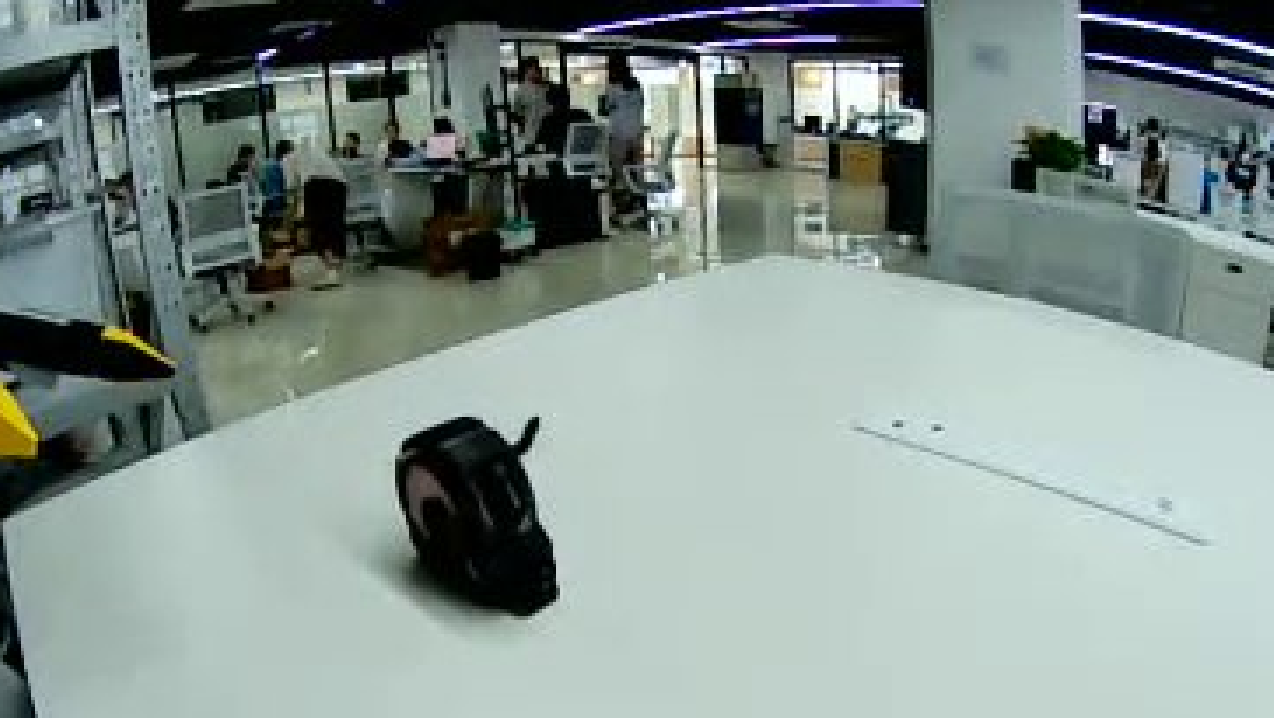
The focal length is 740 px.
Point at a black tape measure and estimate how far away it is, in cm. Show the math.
Location: (463, 485)
Opposite edges: (462, 418), (485, 598)
Size in the image = √((485 − 462)² + (598 − 418)²) = 181 px
Physical size ≈ 9.4 cm
Distance = focal length × physical size ÷ size in the image = 740 × 9.4 ÷ 181 = 38.4 cm
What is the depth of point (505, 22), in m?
5.341
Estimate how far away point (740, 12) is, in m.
4.908
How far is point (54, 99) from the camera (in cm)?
121.5
